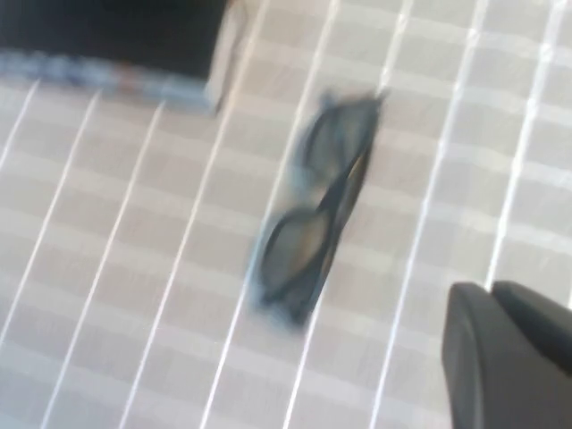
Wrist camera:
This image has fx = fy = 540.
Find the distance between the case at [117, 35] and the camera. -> 358 mm
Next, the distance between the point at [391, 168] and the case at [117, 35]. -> 200 mm
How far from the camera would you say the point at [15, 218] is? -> 376 mm
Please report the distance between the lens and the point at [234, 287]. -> 350 mm
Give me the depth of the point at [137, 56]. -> 354 mm
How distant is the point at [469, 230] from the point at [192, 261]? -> 178 mm
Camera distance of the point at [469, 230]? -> 341 mm
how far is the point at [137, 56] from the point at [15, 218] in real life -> 139 mm
